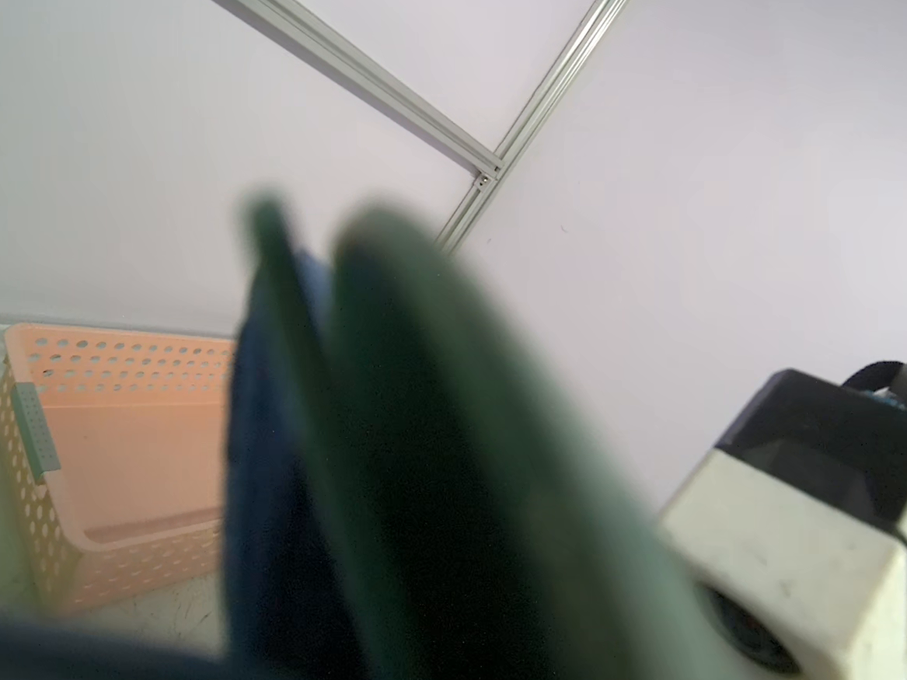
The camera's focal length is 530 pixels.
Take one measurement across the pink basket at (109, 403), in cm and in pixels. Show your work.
Physical size ~ 22.0 cm
Edges: (97, 605), (115, 331)
Apparent size = sqrt((115 - 97)**2 + (605 - 331)**2) = 275 px
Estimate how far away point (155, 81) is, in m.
0.494
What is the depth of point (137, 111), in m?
0.499
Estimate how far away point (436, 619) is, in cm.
6.3
